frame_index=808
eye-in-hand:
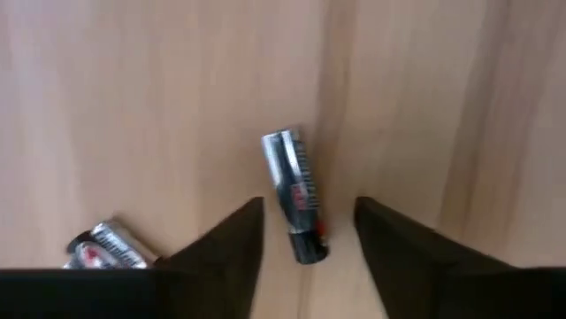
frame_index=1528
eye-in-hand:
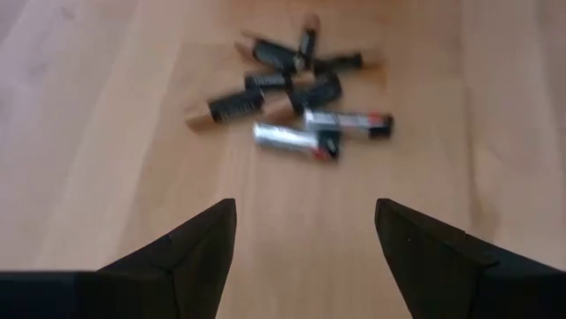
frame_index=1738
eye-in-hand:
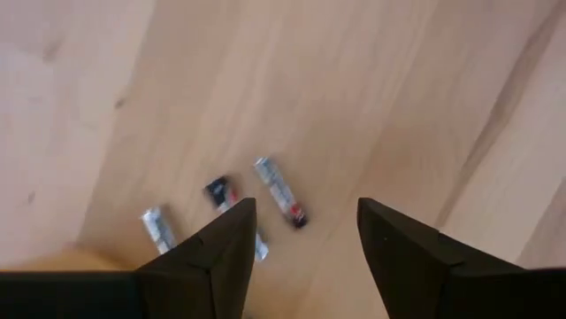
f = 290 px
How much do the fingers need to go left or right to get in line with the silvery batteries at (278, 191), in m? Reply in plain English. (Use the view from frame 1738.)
To line the gripper up with the silvery batteries at (278, 191), it needs to move 0.014 m to the left.
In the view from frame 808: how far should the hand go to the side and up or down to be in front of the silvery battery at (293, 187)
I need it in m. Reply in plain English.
Centering the claw on the silvery battery at (293, 187) means moving it 0.007 m to the left and 0.018 m up.
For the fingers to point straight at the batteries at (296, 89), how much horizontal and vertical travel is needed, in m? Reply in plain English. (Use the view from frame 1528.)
In the wrist camera view, aligning the jaws with the batteries at (296, 89) takes a move of 0.004 m to the left and 0.038 m up.
